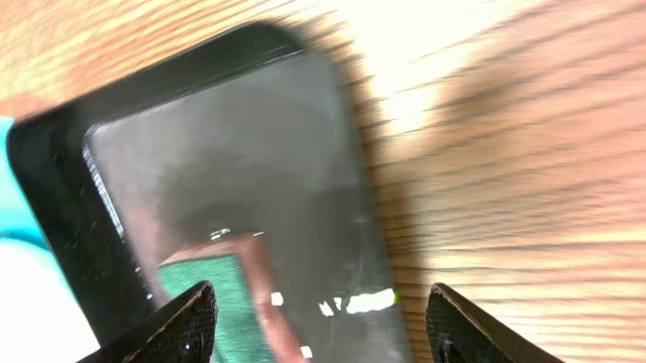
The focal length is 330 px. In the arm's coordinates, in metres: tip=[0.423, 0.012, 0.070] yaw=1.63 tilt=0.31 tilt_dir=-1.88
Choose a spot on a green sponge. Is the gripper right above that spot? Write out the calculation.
Green sponge: at (240, 347)
Spot straight below the gripper: (363, 206)
Offset right in the image: about -0.061 m
Offset up in the image: about -0.085 m
Image right, in the arm's axes = (cos(yaw), sin(yaw)) = (cos(1.63), sin(1.63)) = (-0.059, 0.998)
Image up, in the arm's axes = (-sin(yaw), cos(yaw)) = (-0.998, -0.059)
Move = offset right * image right + offset up * image up = -0.061 * (-0.059, 0.998) + (-0.085) * (-0.998, -0.059) = (0.088, -0.056) m
New position = tip + move = (0.423, 0.012) + (0.088, -0.056) = (0.511, -0.044) m
Length of the move = sqrt(0.088^2 + (-0.056)^2) = 0.104 m
Lined up (within 0.02 m)? 0.104 >= 0.02, so no
